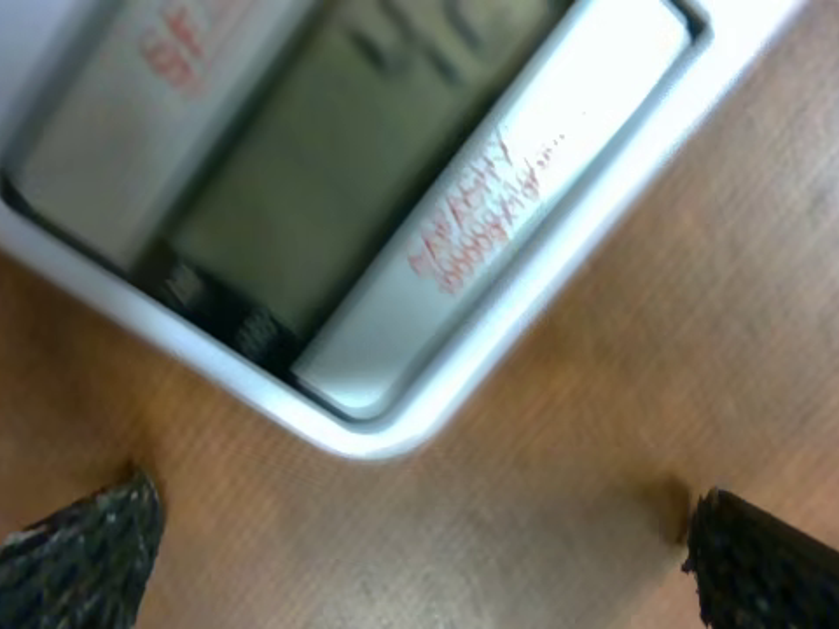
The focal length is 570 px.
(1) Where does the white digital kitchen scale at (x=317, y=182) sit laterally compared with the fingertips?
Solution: 0.5 inches to the left
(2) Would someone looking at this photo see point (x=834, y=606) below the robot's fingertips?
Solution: yes
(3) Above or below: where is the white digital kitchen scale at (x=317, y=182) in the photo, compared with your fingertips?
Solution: above
